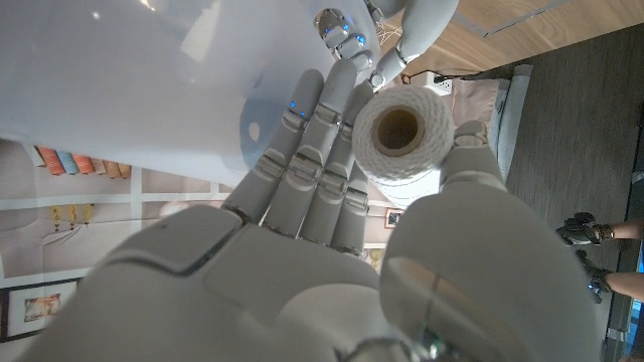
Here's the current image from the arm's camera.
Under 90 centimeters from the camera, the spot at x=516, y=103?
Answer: nope
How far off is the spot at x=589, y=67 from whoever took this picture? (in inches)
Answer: roughly 54.2 inches
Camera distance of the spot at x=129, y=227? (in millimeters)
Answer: roughly 478 millimeters
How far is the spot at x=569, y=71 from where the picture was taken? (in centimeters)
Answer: roughly 142.0 centimeters
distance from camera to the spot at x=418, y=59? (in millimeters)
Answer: roughly 670 millimeters
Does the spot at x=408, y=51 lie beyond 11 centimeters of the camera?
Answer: yep
